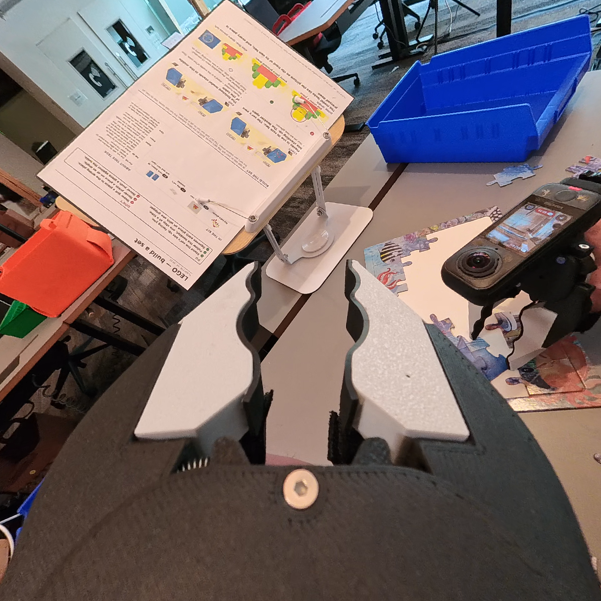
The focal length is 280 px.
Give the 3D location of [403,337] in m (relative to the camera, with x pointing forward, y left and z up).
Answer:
(0.087, -0.032, -0.011)

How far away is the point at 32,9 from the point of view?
4.574 m

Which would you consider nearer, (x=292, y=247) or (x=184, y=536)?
(x=184, y=536)

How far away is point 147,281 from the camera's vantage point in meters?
2.770

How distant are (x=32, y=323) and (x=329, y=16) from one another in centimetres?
244.1

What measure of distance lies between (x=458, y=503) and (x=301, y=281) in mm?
515

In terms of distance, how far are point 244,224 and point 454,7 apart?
384.1cm

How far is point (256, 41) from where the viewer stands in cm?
47.5

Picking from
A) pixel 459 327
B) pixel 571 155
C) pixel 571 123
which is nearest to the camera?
pixel 459 327

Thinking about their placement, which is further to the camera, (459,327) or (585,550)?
(459,327)

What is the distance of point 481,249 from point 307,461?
12.75 inches

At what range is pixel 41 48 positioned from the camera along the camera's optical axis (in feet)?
15.617

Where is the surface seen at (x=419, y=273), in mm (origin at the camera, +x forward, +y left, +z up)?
(438, -187, 44)

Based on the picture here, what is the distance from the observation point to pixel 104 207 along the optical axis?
0.418 metres

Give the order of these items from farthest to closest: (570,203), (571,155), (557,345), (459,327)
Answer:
(571,155), (459,327), (557,345), (570,203)

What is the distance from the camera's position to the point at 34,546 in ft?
0.157

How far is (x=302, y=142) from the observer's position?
466 mm

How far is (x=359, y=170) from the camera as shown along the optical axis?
667 millimetres

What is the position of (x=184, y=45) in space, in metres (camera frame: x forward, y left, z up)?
(0.460, 0.193, 0.427)

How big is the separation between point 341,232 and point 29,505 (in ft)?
2.261

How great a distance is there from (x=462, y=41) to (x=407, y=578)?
3370 mm

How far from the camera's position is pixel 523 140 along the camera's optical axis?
41.8cm
